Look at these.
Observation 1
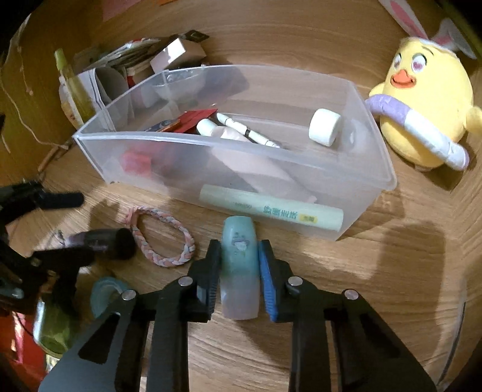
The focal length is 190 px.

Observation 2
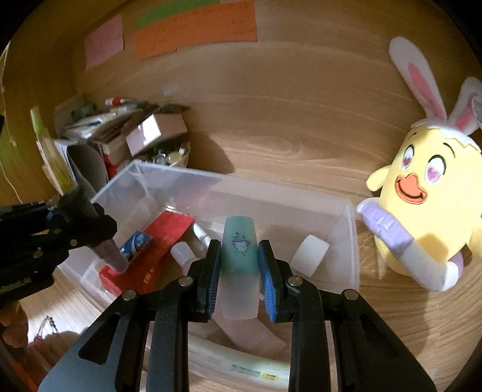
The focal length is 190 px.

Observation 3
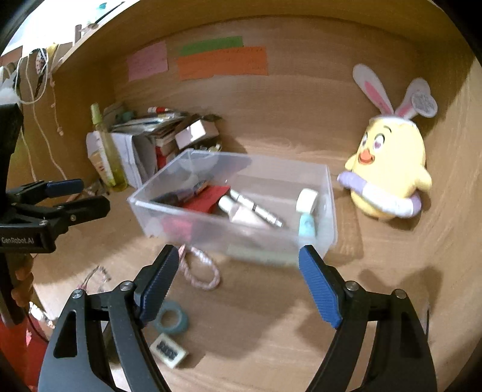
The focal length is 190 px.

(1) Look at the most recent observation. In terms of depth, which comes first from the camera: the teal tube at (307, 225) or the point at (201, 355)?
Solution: The point at (201, 355).
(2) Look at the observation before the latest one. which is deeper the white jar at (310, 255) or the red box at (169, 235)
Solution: The red box.
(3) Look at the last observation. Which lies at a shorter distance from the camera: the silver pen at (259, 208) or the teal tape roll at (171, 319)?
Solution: The teal tape roll.
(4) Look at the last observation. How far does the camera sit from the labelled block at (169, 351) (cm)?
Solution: 12.7cm.
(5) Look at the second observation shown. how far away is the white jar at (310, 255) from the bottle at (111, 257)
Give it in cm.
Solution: 17.4cm.
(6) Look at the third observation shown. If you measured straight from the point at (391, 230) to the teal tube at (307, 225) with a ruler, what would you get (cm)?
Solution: 17.3cm.
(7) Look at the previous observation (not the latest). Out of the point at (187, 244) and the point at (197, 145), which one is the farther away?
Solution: The point at (197, 145).
